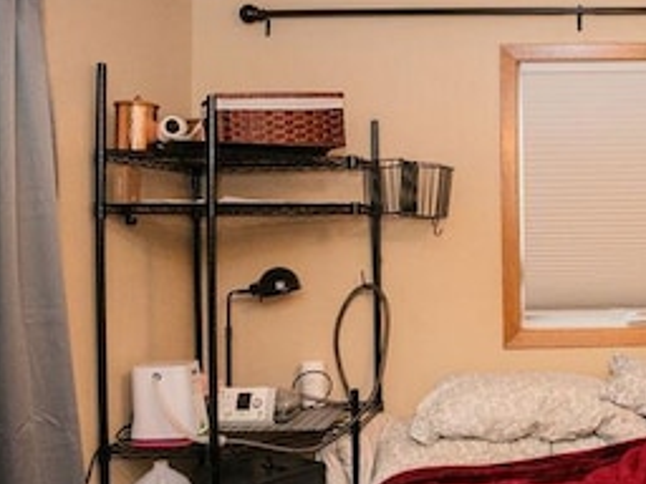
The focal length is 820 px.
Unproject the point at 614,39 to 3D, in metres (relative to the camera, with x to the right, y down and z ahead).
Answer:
(1.09, -0.76, 2.99)

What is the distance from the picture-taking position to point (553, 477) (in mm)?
2276

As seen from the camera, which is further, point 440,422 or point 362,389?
point 362,389

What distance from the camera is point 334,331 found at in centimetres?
313

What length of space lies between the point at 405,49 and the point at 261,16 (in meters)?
0.53

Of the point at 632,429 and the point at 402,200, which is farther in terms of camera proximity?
the point at 402,200

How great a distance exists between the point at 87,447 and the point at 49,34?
1.16 m

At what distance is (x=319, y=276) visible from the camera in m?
3.15

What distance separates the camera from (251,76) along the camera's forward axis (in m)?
3.26

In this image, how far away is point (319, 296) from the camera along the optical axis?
3147 mm

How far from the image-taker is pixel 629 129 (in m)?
2.97

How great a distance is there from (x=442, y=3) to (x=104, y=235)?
1.46m

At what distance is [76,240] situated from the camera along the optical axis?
2561 millimetres

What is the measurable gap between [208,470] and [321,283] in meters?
0.81

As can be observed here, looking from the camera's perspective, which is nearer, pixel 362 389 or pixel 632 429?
pixel 632 429

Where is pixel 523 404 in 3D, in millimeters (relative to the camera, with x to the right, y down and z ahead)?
(641, 520, 2534)

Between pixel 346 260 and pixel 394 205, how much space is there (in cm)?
30

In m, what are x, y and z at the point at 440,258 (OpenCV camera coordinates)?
(0.45, 0.06, 3.07)

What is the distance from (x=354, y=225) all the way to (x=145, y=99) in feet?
2.69

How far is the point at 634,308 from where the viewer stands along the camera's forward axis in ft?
9.66

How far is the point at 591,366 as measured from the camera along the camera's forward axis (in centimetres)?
293
